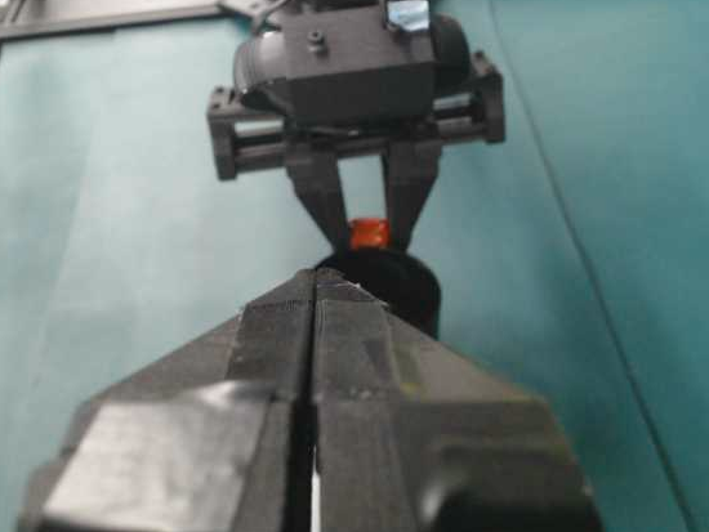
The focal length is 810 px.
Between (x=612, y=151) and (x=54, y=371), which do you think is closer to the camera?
(x=54, y=371)

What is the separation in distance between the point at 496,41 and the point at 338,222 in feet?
1.200

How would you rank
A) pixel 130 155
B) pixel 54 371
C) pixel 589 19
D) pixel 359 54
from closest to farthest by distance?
pixel 359 54 < pixel 54 371 < pixel 130 155 < pixel 589 19

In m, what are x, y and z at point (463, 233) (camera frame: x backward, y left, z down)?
(-0.525, -0.070, -0.021)

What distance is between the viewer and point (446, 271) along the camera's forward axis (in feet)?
1.646

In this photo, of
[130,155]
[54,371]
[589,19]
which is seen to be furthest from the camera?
[589,19]

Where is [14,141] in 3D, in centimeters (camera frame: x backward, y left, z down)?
(-65.3, 27.5, -10.2)

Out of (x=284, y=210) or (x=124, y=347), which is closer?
(x=124, y=347)

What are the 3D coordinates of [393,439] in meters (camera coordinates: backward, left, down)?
(-0.065, -0.003, 0.014)

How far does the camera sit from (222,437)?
6.2 centimetres

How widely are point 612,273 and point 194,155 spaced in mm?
319

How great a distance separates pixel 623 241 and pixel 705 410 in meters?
0.133

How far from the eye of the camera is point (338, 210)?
40.8 centimetres

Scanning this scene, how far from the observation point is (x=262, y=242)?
0.535 m

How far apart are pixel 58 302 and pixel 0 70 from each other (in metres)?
0.342

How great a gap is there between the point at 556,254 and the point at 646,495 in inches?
6.79

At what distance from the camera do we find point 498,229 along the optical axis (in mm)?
526

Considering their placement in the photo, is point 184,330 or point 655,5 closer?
point 184,330

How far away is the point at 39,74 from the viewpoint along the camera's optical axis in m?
0.732

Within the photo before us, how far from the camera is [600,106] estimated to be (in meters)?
0.622

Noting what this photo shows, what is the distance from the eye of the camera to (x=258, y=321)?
9.5cm

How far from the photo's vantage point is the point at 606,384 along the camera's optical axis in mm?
428

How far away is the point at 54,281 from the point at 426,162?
0.270 metres
